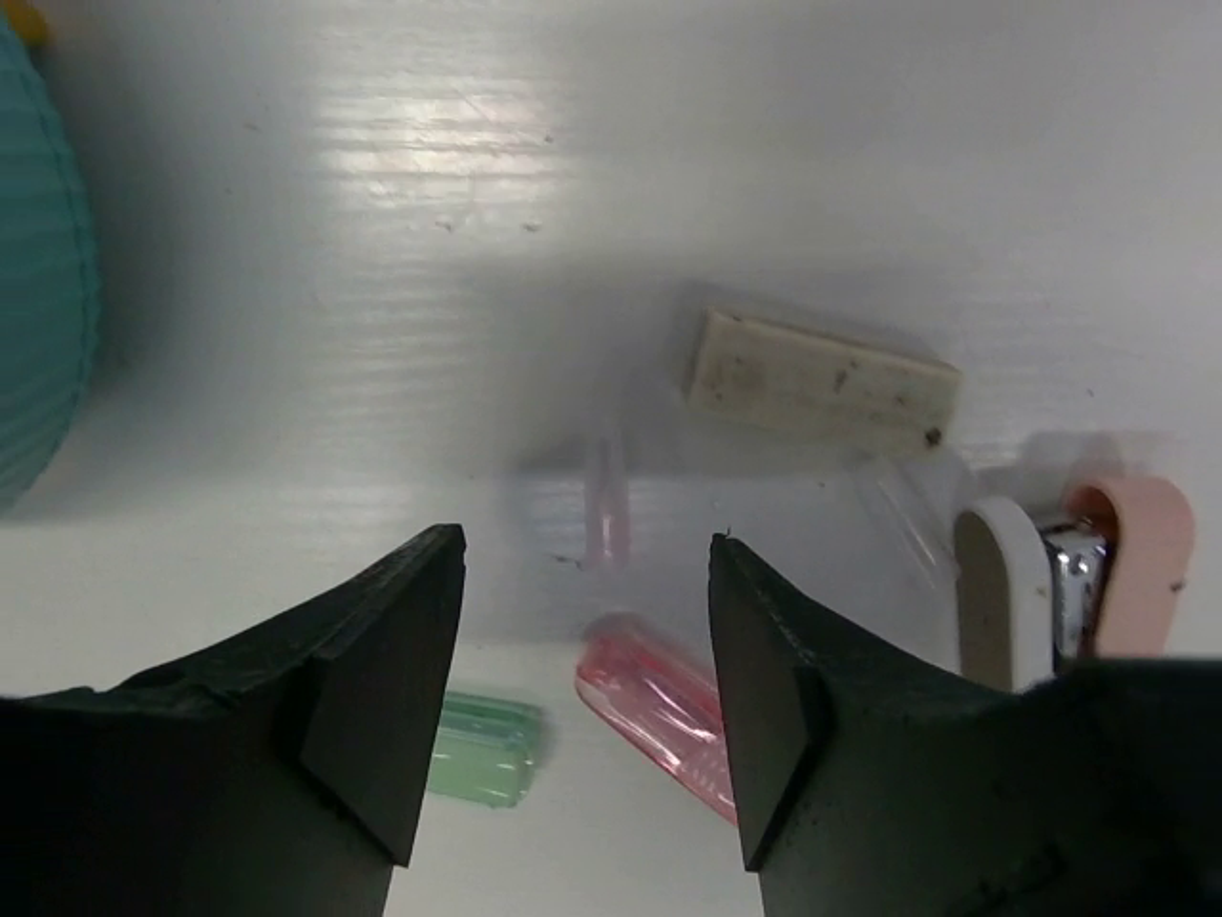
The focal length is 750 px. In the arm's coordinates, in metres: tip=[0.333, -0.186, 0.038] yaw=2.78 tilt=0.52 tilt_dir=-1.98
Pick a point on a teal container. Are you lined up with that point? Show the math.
Teal container: pixel (48, 249)
Spot straight below the gripper: (582, 498)
Gap right in the image: about -0.083 m
Gap up in the image: about 0.058 m
Image right, in the arm's axes = (cos(yaw), sin(yaw)) = (cos(2.78), sin(2.78)) = (-0.935, 0.354)
Image up, in the arm's axes = (-sin(yaw), cos(yaw)) = (-0.354, -0.935)
Move = gap right * image right + gap up * image up = -0.083 * (-0.935, 0.354) + 0.058 * (-0.354, -0.935) = (0.057, -0.084) m
Target = tip + move = (0.333, -0.186) + (0.057, -0.084) = (0.390, -0.270) m
Distance to move = sqrt(0.057^2 + (-0.084)^2) = 0.102 m
Lined up (within 0.02 m)? 0.102 >= 0.02, so no
